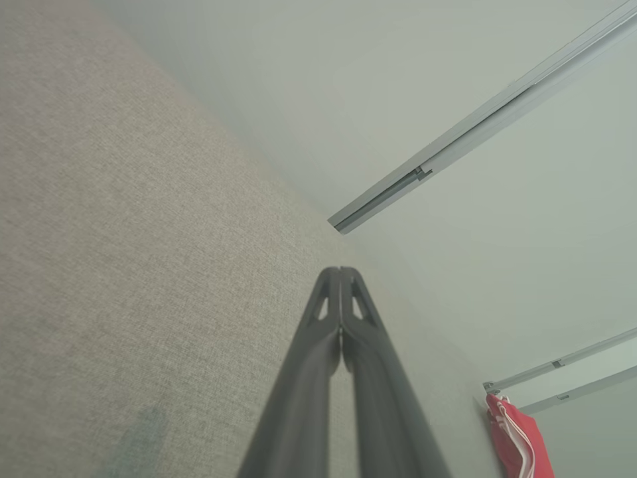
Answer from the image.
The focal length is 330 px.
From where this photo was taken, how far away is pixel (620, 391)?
101 centimeters or so.
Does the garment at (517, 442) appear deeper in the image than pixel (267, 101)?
No
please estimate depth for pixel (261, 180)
Estimated at 36 centimeters.
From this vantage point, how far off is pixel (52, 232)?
About 16 centimeters.
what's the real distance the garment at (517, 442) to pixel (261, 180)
Around 50 centimeters, point to point.
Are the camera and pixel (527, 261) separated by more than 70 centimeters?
Yes
